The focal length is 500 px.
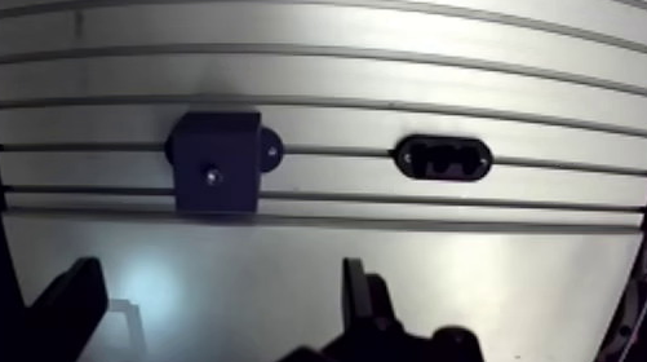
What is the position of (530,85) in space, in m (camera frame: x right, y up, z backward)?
(0.216, 0.101, -0.480)

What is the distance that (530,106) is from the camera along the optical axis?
489mm

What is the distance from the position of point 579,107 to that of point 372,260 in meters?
0.288

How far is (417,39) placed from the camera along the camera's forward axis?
0.458 metres

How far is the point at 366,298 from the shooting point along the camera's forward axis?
138 mm

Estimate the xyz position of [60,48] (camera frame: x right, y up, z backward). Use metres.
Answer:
(-0.264, 0.138, -0.437)

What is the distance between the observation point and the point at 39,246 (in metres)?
0.503

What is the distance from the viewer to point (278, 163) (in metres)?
0.488

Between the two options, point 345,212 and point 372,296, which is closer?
point 372,296

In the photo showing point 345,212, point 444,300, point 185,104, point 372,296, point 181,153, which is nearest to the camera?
point 372,296

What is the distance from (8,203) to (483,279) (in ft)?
1.862

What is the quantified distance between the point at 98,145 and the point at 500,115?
16.68 inches

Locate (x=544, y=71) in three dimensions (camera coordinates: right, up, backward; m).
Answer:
(0.234, 0.118, -0.481)

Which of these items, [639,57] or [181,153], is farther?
[639,57]

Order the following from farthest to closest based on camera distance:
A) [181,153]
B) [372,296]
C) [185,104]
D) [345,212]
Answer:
[345,212] → [185,104] → [181,153] → [372,296]

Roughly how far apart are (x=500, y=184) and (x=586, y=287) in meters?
0.204

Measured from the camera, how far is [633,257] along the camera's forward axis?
554 millimetres

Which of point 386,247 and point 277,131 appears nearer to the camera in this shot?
point 277,131

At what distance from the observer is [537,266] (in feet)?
1.803

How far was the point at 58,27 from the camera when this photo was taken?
42.9 centimetres

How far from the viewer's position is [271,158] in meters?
0.485

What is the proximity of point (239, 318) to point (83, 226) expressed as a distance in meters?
0.208

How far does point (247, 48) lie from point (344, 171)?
0.157 m
